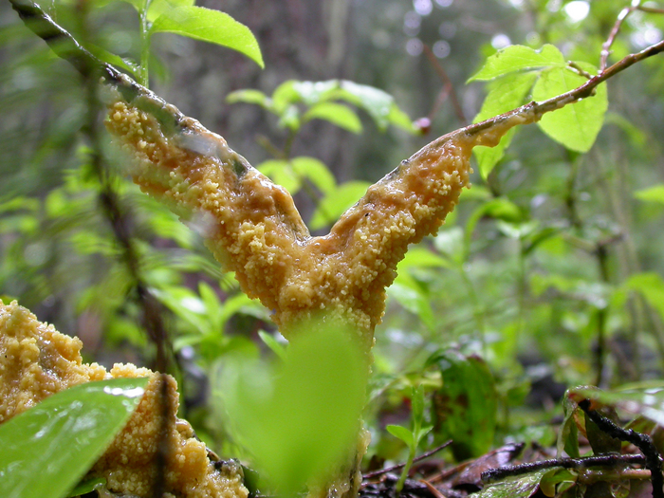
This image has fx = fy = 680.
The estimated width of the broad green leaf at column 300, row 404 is 2.4 cm.
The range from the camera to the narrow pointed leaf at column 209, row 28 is 18.0 cm.
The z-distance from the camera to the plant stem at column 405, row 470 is 18.2 cm.
